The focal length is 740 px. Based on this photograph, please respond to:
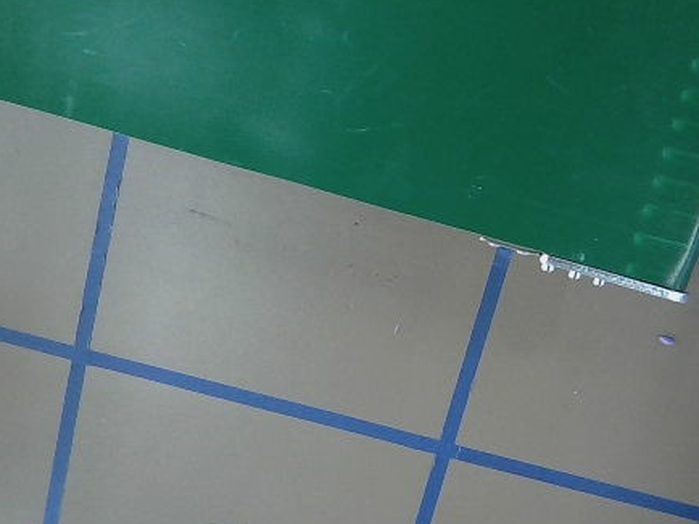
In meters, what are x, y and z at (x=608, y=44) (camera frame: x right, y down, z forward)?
(0.127, -0.107, 0.359)

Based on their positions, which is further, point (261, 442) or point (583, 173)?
point (261, 442)

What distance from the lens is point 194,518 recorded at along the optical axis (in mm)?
515

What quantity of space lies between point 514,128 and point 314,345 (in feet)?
0.637

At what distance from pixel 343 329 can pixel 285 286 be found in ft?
0.150

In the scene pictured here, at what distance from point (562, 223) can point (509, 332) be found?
0.110 m

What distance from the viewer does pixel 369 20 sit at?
1.215 feet

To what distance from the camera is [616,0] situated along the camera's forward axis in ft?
1.162

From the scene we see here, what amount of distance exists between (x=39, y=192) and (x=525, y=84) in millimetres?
307

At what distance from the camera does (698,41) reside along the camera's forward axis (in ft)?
1.159

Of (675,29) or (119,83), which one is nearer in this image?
(675,29)

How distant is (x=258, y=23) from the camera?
0.377 metres

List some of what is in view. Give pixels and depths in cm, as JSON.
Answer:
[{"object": "belt", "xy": [292, 37], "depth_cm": 37.6}]

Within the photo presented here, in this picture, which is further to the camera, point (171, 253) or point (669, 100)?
point (171, 253)

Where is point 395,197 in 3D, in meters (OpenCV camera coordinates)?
(0.024, -0.033, 0.382)

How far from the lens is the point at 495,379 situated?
0.471m

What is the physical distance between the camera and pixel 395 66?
37.2 centimetres

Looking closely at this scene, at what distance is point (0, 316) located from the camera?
501 mm
